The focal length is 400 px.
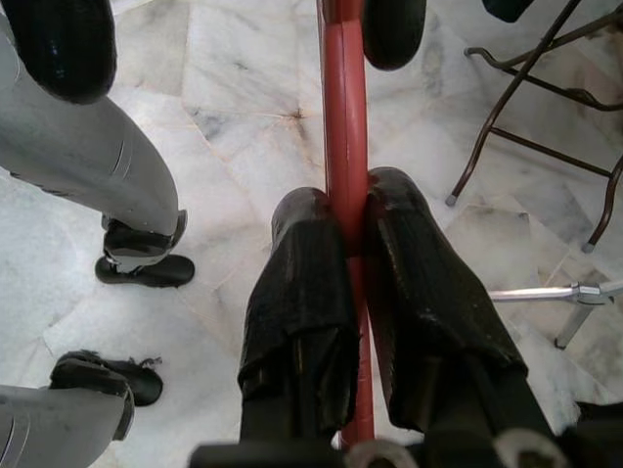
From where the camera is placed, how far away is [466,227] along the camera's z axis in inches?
39.75

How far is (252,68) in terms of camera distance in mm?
1000

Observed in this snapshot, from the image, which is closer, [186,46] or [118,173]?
[118,173]

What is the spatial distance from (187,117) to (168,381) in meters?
0.57

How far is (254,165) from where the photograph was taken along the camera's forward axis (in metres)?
0.91

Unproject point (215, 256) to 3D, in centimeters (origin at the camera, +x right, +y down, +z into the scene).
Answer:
(-19.9, 4.5, 81.0)

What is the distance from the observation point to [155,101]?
90.0 centimetres

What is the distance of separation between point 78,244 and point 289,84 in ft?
2.06

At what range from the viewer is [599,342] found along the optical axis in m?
0.98

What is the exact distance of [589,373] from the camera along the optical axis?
0.95 metres

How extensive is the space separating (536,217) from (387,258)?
118.1 centimetres

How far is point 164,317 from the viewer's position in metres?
0.74

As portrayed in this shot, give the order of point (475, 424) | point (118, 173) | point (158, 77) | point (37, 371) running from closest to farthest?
point (475, 424)
point (118, 173)
point (37, 371)
point (158, 77)

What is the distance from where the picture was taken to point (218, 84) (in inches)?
37.62

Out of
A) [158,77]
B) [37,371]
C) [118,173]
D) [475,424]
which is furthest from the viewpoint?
[158,77]

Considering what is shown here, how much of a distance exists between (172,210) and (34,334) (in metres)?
0.48

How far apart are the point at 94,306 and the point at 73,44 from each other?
0.74 metres

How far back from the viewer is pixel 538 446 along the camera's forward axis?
0.188 feet

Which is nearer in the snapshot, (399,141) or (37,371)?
(37,371)

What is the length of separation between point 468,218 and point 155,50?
907mm

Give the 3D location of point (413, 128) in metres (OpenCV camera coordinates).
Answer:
(0.291, -0.301, 1.098)

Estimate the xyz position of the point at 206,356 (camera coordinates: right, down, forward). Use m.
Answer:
(-0.199, 0.233, 0.743)
